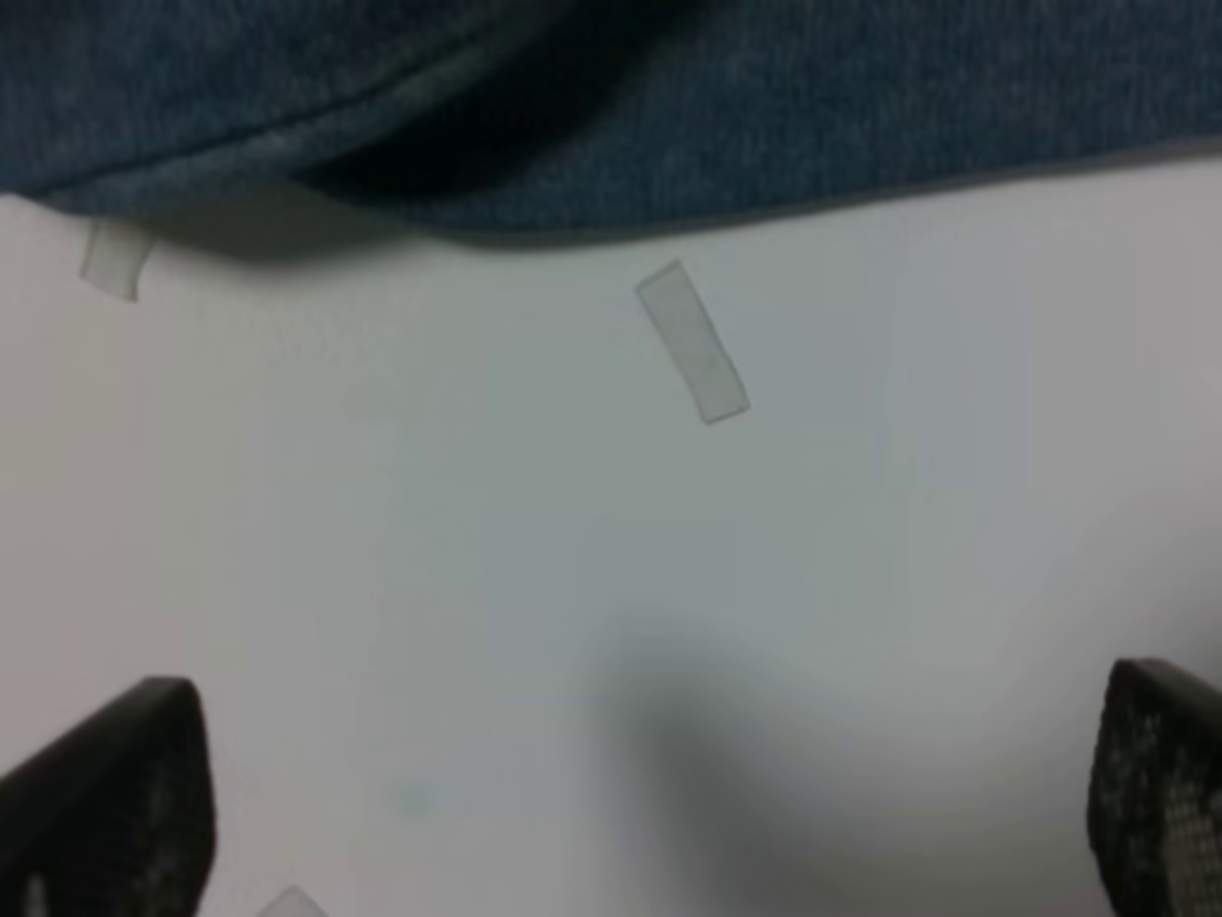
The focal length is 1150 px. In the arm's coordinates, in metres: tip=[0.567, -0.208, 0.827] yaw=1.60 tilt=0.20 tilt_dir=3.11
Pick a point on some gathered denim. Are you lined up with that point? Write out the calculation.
Gathered denim: at (493, 115)
Going straight down, the gripper lands at: (625, 528)
Error right in the picture ~ -0.022 m
Error up in the picture ~ 0.073 m
Picture right, in the arm's axes = (cos(yaw), sin(yaw)) = (cos(1.60), sin(1.60)) = (-0.029, 1.000)
Picture up, in the arm's axes = (-sin(yaw), cos(yaw)) = (-1.000, -0.029)
Move = error right * picture right + error up * picture up = -0.022 * (-0.029, 1.000) + 0.073 * (-1.000, -0.029) = (-0.072, -0.024) m
Target = tip + move = (0.567, -0.208) + (-0.072, -0.024) = (0.495, -0.232) m
Length of the move = sqrt((-0.072)**2 + (-0.024)**2) = 0.076 m
Lined up (within 0.02 m)? 0.076 >= 0.02, so no
